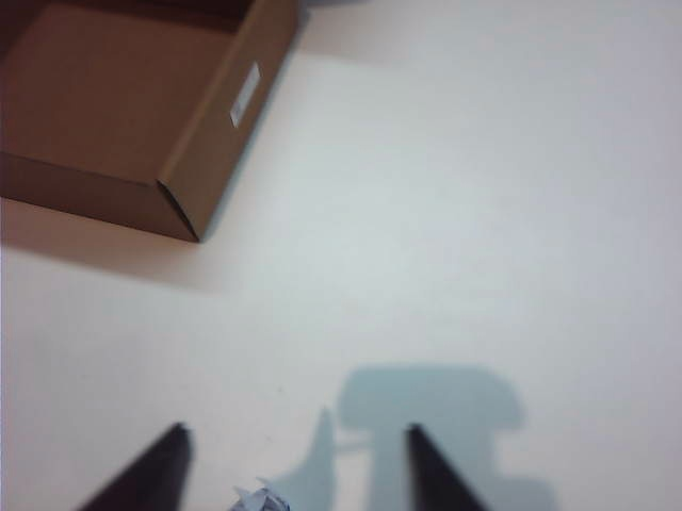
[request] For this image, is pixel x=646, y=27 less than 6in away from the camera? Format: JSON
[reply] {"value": false}
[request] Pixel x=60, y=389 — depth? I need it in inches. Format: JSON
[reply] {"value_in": 10.0}
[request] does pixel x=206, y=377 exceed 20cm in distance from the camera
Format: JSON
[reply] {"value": true}
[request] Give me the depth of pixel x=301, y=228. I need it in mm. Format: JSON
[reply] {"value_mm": 289}
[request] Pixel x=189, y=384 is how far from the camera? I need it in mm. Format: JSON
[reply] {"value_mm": 253}
